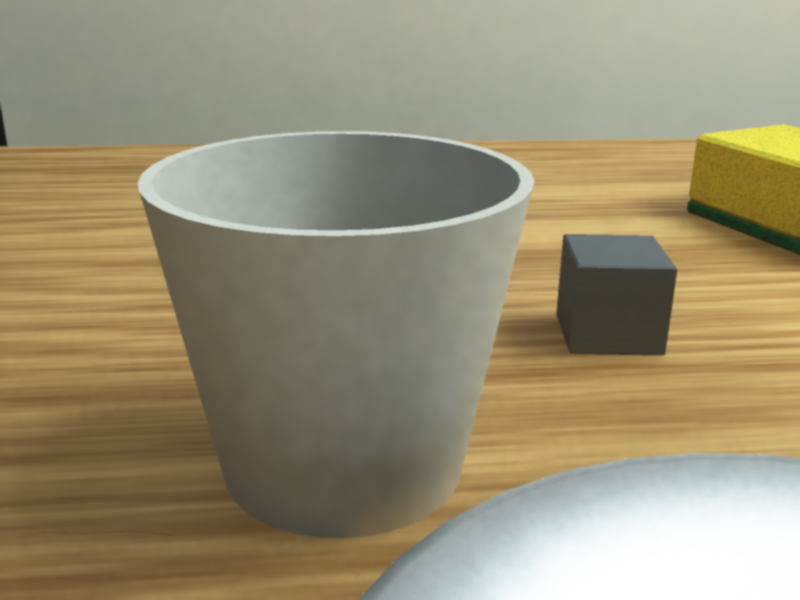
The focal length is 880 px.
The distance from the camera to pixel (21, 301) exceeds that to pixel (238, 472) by 12.3 cm.
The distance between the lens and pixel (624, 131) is 68.8 cm.
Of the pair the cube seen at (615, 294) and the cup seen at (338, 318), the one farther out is the cube.
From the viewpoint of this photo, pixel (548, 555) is 17.4 cm away.
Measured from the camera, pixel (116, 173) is 49.2 cm away.
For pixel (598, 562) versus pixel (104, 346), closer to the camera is pixel (598, 562).
